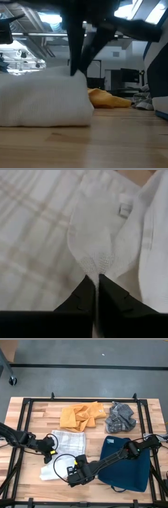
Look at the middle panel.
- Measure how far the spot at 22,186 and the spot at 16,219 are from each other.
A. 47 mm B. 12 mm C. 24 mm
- A
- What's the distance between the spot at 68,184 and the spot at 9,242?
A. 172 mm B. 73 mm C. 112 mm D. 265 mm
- C
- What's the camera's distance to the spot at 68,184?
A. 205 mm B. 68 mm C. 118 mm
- A
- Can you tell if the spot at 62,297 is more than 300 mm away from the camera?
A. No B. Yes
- A
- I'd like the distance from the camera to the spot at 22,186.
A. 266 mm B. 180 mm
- B
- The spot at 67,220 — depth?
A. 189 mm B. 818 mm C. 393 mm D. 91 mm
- A
